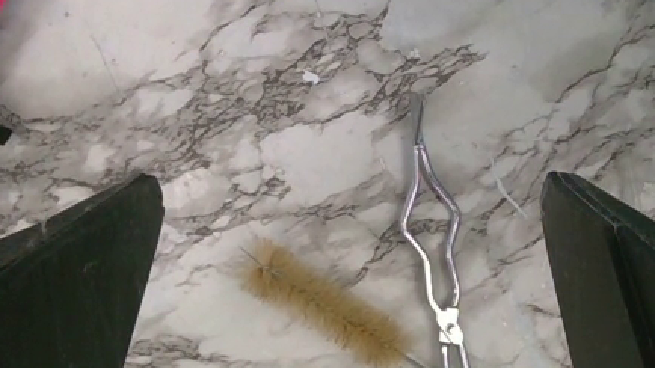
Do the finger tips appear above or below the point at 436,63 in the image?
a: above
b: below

b

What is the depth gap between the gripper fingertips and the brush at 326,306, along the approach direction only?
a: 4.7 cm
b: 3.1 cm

a

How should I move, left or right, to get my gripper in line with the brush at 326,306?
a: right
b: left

b

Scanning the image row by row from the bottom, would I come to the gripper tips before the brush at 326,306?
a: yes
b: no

b

